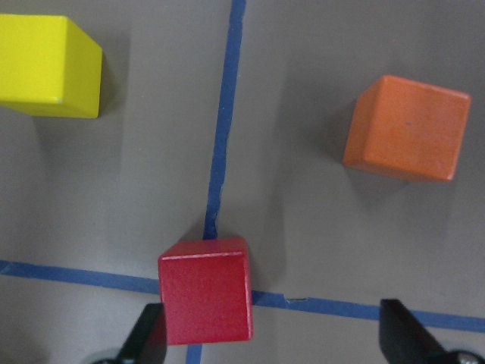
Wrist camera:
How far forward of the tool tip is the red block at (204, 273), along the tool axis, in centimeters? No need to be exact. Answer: ~3 centimeters.
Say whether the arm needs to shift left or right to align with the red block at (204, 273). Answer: Left.
